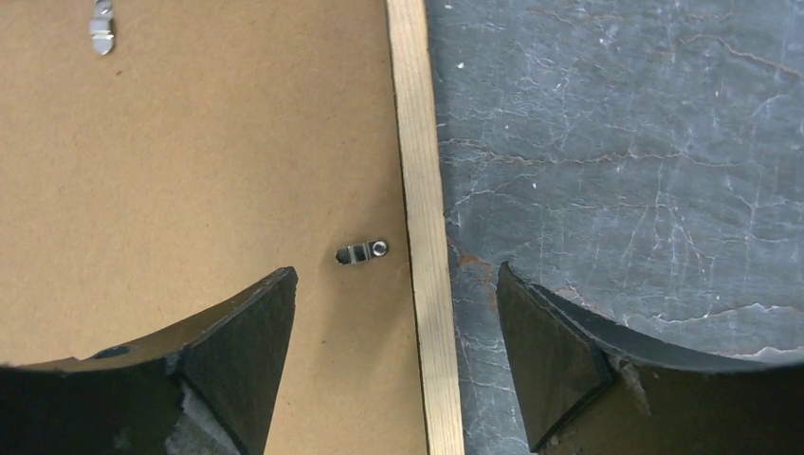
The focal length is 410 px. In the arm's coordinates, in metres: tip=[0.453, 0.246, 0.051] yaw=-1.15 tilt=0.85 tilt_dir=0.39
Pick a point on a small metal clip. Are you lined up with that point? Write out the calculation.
Small metal clip: pixel (356, 253)
Going straight down, the gripper lands at: (393, 263)
Gap right in the image ≈ -0.017 m
Gap up in the image ≈ 0.004 m
Image right, in the arm's axes = (cos(yaw), sin(yaw)) = (cos(-1.15), sin(-1.15)) = (0.408, -0.913)
Image up, in the arm's axes = (-sin(yaw), cos(yaw)) = (0.913, 0.408)
Move = gap right × image right + gap up × image up = -0.017 × (0.408, -0.913) + 0.004 × (0.913, 0.408) = (-0.003, 0.017) m
New position = tip + move = (0.453, 0.246) + (-0.003, 0.017) = (0.450, 0.263) m
Length of the move = √((-0.003)² + 0.017²) = 0.017 m
Lined up (within 0.02 m)? 0.017 < 0.02, so yes
